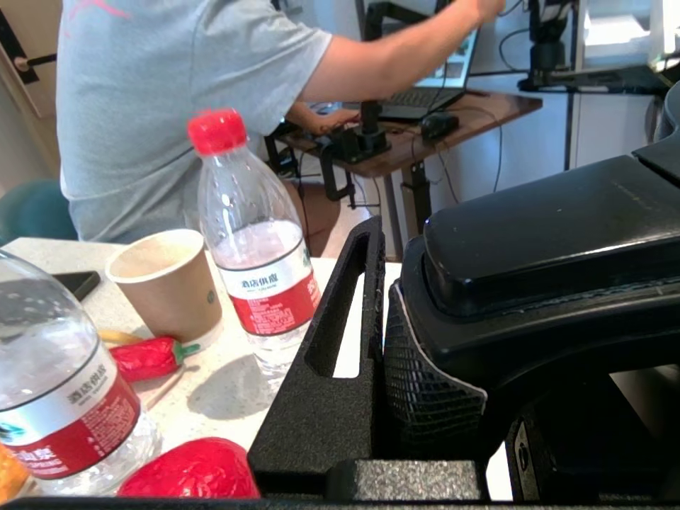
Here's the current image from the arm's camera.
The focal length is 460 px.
**Question:** Where along the depth axis is the handle, counting from the camera? Report lengths in centimeters.
**Answer:** 159.6 cm.

**Question:** Measure longest side of the tan paper cup. Report lengths in centimeters.
**Answer:** 10.0 cm.

**Question:** Any idea how far the tan paper cup is from the handle? Report lengths in centimeters.
**Answer:** 180.2 cm.

**Question:** The tan paper cup is how far from the camera? Report lengths in centimeters.
**Answer:** 37.1 cm.

